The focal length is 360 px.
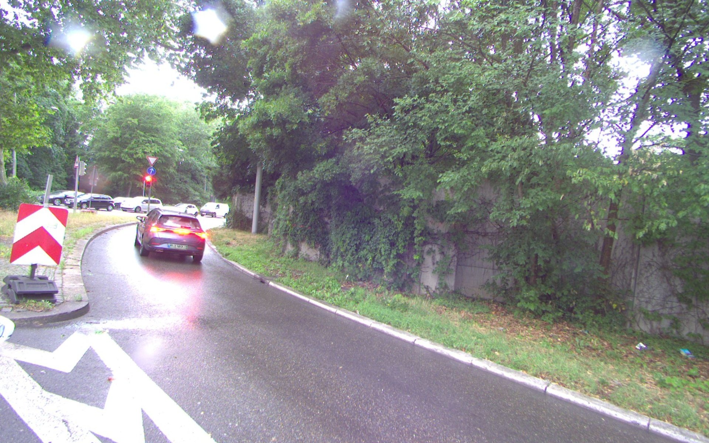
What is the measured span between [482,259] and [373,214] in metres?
3.27

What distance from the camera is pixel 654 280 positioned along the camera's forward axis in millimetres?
7318

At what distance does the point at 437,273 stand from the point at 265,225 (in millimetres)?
17329

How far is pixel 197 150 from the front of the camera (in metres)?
66.3

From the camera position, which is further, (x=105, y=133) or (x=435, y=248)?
(x=105, y=133)

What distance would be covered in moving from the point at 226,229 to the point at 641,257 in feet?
77.6

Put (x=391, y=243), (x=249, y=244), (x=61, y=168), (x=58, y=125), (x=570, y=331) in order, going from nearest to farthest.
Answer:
1. (x=570, y=331)
2. (x=391, y=243)
3. (x=249, y=244)
4. (x=58, y=125)
5. (x=61, y=168)

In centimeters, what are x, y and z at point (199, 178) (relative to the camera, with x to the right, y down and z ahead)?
(-2980, -979, 6930)

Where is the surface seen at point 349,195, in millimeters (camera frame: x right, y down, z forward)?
(-193, -1031, 10924)

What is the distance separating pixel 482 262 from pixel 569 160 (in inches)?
213

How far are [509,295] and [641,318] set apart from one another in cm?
287

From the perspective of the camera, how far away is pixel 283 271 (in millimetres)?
11034

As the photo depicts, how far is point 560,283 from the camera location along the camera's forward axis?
25.4ft

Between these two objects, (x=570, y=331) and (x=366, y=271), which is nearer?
(x=570, y=331)

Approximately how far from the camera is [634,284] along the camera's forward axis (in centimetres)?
743

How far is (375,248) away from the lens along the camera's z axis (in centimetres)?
967

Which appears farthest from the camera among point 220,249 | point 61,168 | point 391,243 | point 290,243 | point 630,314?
point 61,168

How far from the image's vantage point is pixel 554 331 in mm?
6761

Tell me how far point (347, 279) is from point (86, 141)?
6658 cm

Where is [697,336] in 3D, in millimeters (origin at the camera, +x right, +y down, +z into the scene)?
(6399, 1901, 6836)

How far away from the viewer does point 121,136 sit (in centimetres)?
5504

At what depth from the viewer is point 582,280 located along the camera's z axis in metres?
7.40

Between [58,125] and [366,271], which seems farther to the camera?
[58,125]
